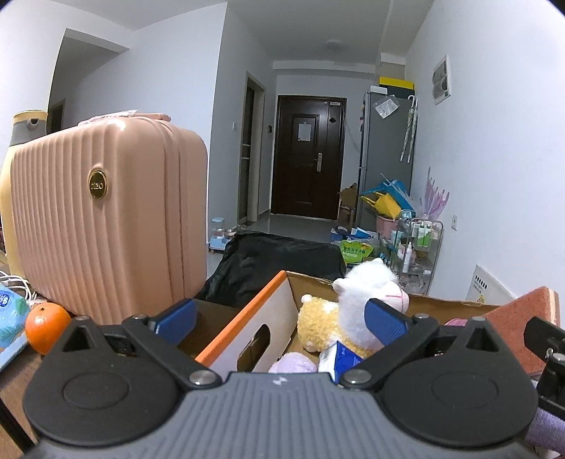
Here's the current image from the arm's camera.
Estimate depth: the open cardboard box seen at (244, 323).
21.2 centimeters
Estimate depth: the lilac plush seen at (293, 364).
18.5 centimeters
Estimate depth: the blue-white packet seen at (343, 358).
18.1 centimeters
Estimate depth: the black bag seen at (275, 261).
103.1 centimeters
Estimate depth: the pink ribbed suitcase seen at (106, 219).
19.4 centimeters
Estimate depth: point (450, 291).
129.8 centimeters
